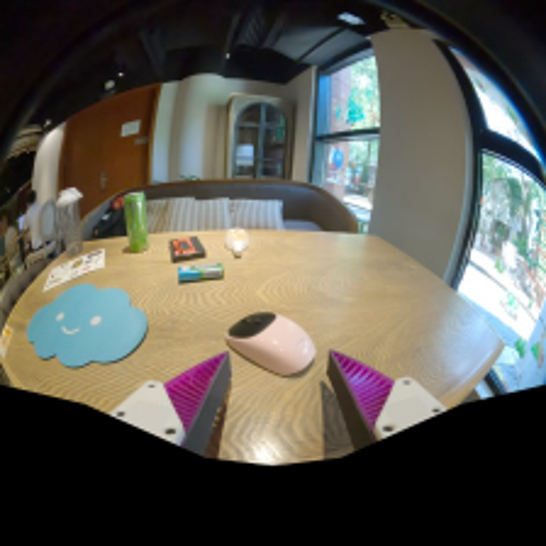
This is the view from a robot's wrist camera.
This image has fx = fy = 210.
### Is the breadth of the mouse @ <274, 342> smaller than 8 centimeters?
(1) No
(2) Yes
2

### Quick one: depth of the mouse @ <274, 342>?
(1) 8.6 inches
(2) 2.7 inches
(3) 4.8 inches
1

